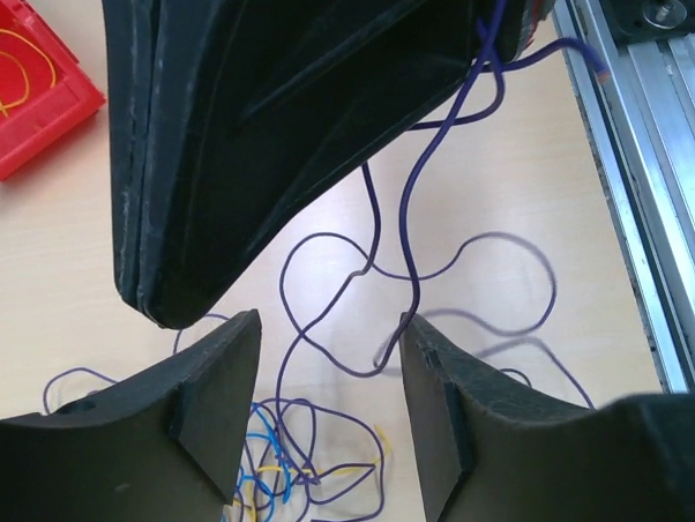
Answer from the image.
Please compare the surface at (566,427) and the surface at (366,253) and say which is nearer to the camera. Reply in plain English.
=> When the surface at (566,427) and the surface at (366,253) are compared by distance to the camera, the closer is the surface at (566,427).
The surface at (263,326) is how far from the camera? (in inches) Reply in plain English.
=> The surface at (263,326) sits 12.0 inches from the camera.
Depth of the surface at (283,79) from the viewer? (in inches) Reply in plain English.
=> The estimated depth of the surface at (283,79) from the camera is 2.8 inches.
At what distance from the camera does the surface at (169,232) appear? (in inches) Reply in plain English.
=> The distance from the camera to the surface at (169,232) comes out to 2.7 inches.
I need to know: is the surface at (99,363) nearer the camera than the surface at (264,170) is? Answer yes or no.
=> no
